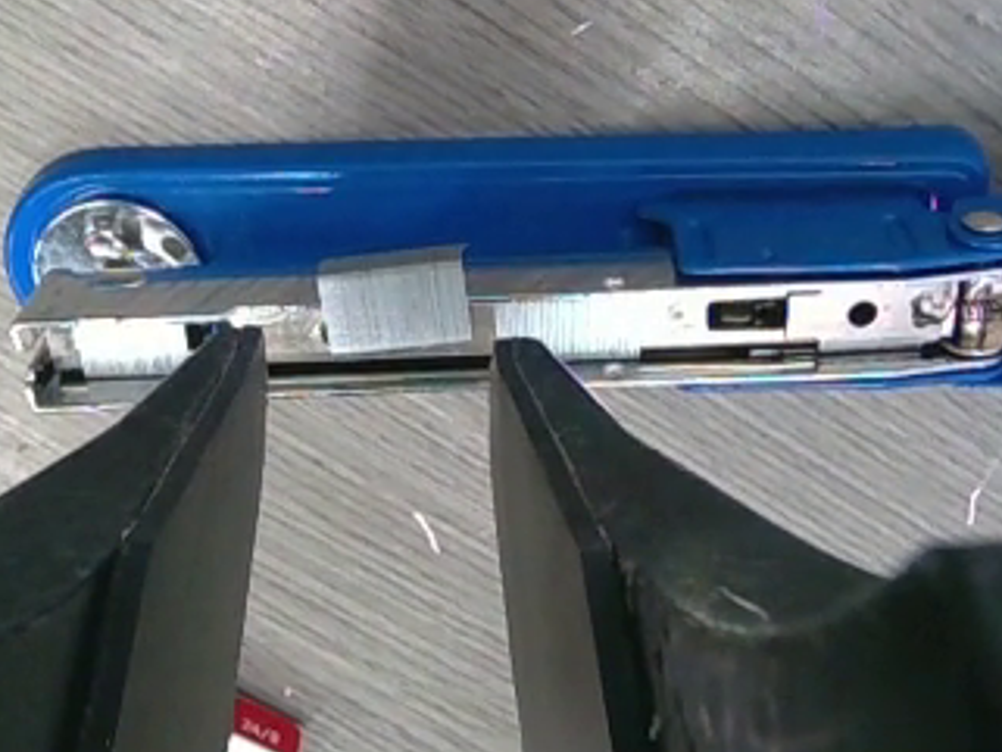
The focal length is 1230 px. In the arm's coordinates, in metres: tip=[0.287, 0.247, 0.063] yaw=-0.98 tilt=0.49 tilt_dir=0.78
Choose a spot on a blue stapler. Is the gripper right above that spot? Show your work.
Blue stapler: pixel (725, 260)
Going straight down, the gripper lands at: (392, 283)
Error right in the picture ≈ 0.045 m
Error up in the picture ≈ 0.005 m
Picture right, in the arm's axes = (cos(yaw), sin(yaw)) = (cos(-0.98), sin(-0.98)) = (0.557, -0.830)
Picture up, in the arm's axes = (-sin(yaw), cos(yaw)) = (0.830, 0.557)
Move = error right * picture right + error up * picture up = 0.045 * (0.557, -0.830) + 0.005 * (0.830, 0.557) = (0.029, -0.035) m
Goal = tip + move = (0.287, 0.247) + (0.029, -0.035) = (0.316, 0.212) m
Length of the move = sqrt(0.029^2 + (-0.035)^2) = 0.045 m
Lined up (within 0.02 m)? 0.045 >= 0.02, so no
